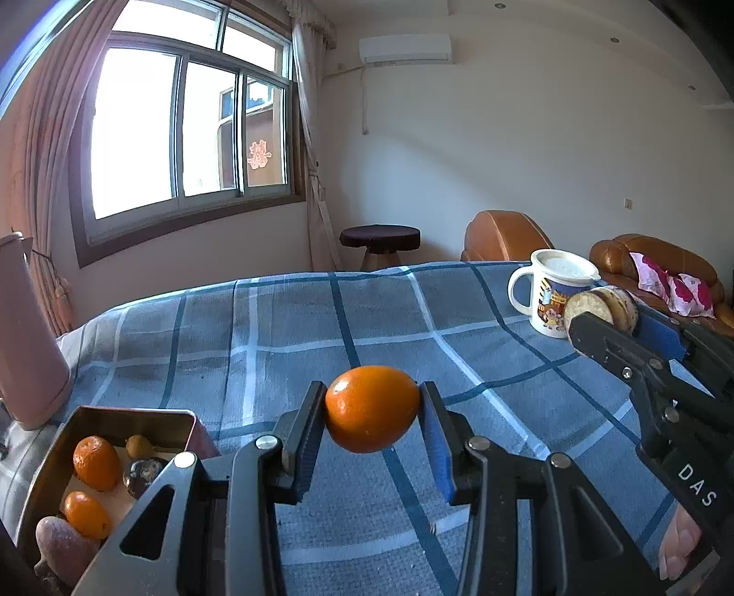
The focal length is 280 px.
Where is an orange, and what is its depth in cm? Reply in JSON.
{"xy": [373, 404], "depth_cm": 9.7}
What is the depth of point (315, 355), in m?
0.291
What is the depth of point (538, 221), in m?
2.057
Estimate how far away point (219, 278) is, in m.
1.421
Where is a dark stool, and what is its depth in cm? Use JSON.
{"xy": [383, 240], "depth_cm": 199.3}
